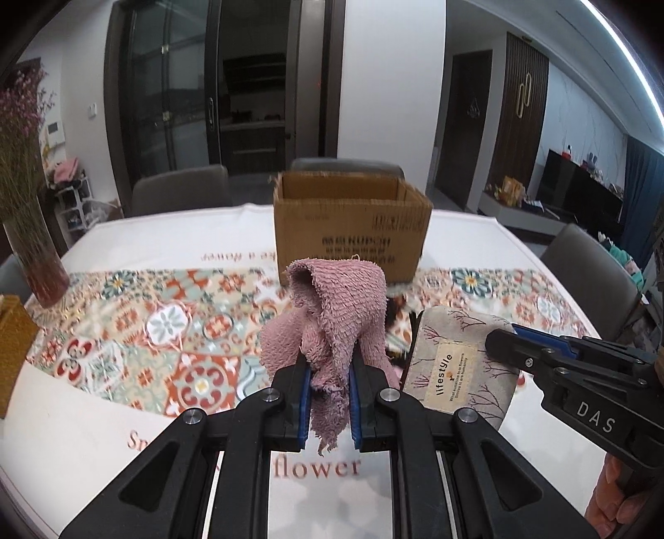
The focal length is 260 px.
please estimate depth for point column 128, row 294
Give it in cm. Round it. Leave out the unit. 38
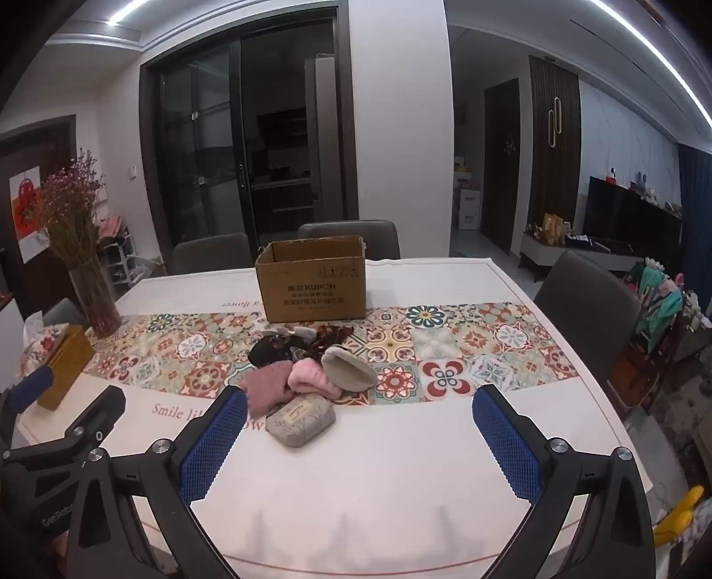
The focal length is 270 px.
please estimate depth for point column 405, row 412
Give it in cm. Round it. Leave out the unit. 40
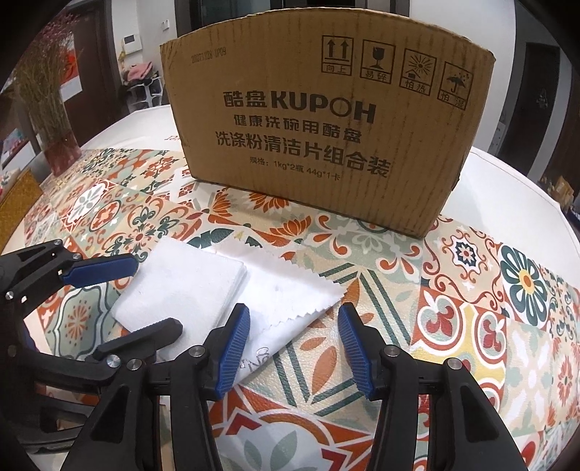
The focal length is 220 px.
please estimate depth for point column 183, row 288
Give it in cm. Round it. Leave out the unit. 13
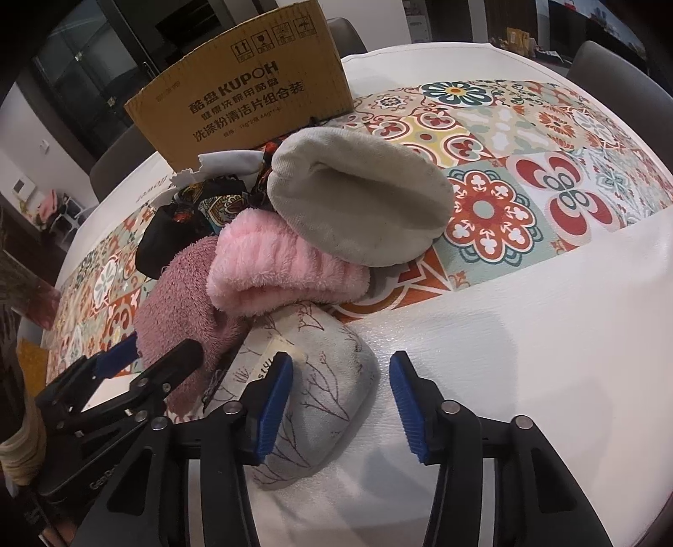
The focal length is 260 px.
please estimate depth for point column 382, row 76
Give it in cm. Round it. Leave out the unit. 29
